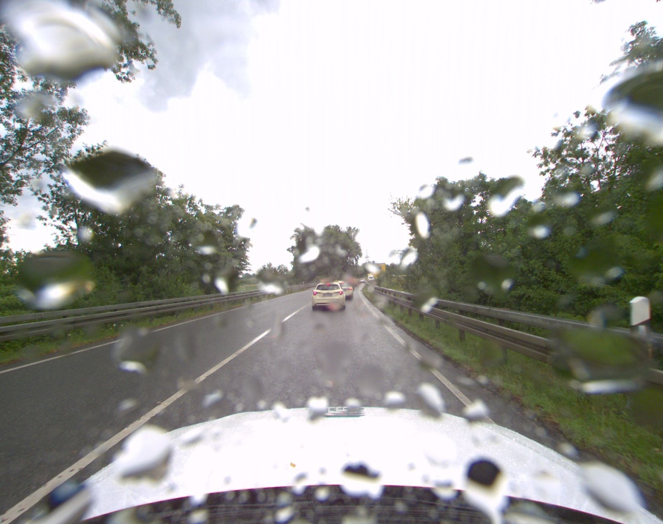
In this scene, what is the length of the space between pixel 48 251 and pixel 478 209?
23487mm

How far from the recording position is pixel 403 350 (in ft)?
23.5

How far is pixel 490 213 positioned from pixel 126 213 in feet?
60.1

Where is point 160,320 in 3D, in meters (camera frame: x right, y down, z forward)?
(-7.30, 2.51, 14.40)

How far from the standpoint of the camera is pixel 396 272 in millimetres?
24818

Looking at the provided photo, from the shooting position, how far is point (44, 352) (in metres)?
7.75

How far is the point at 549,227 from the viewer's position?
7.70m

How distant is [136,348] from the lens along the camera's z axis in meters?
7.98

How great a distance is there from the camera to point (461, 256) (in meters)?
15.2

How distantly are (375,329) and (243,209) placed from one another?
22.4m

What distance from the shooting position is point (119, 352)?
7545 millimetres

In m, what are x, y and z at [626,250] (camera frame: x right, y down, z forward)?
(4.44, -0.17, 5.09)

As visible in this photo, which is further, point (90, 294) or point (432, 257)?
point (432, 257)

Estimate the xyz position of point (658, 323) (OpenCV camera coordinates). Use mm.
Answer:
(4515, 845, 4622)

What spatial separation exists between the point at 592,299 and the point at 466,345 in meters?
2.48

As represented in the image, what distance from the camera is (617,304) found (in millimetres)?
4624

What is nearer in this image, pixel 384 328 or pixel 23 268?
pixel 384 328

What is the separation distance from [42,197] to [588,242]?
23.4m

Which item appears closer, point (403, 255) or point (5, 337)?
point (5, 337)

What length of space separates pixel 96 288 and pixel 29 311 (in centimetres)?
612

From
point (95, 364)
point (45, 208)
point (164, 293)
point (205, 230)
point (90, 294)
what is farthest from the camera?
point (205, 230)

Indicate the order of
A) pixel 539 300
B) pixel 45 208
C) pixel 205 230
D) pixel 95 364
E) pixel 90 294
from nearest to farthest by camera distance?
pixel 95 364 < pixel 539 300 < pixel 90 294 < pixel 45 208 < pixel 205 230

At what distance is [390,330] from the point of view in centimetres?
1025
